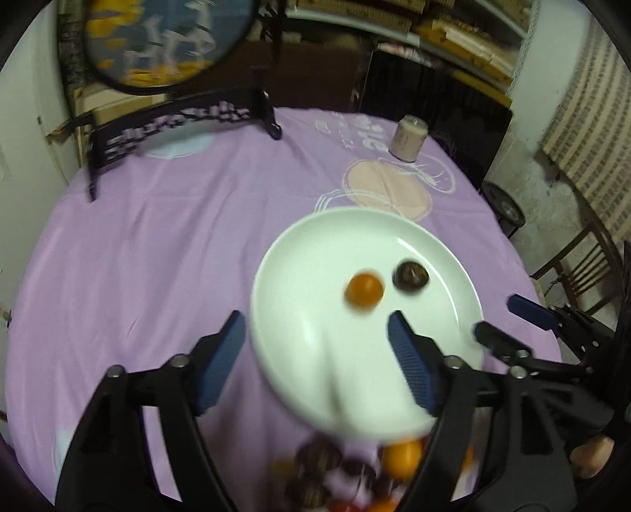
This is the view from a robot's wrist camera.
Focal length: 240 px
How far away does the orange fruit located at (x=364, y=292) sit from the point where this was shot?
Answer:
23.0 centimeters
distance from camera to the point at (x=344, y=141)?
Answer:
47.1 centimeters
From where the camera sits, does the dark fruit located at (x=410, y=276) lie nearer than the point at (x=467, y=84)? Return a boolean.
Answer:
true
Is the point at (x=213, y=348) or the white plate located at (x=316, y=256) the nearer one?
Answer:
the point at (x=213, y=348)
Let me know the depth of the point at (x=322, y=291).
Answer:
24.8 centimeters
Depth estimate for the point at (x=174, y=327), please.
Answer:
19.6 centimeters
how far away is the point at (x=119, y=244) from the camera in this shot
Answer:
23.2 centimeters
